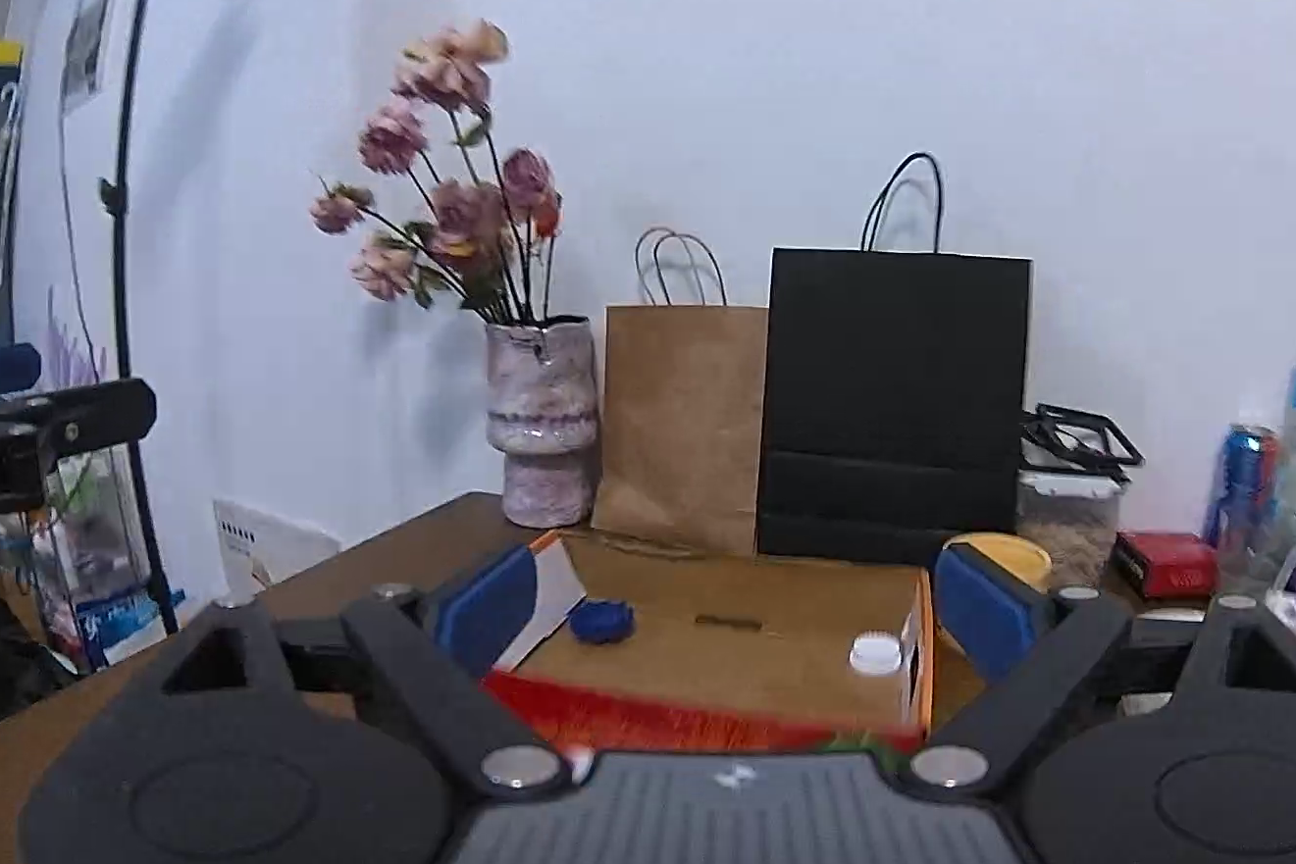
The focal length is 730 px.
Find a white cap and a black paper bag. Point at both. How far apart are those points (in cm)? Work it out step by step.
White cap: pixel (875, 654), depth ≈ 54.3 cm
Black paper bag: pixel (895, 404), depth ≈ 68.1 cm
Difference in the image plane ≈ 19.8 cm
Depth difference = 68.1 - 54.3 = 13.8 cm
Total distance = sqrt(difference in the image plane^2 + depth difference^2) = sqrt(19.8^2 + 13.8^2) = 24.1 cm
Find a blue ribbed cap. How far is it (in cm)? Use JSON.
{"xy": [602, 620], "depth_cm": 57.9}
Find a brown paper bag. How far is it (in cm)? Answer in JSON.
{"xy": [684, 429], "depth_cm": 79.8}
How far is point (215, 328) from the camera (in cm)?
114.9
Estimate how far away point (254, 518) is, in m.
1.179
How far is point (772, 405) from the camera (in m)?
0.724
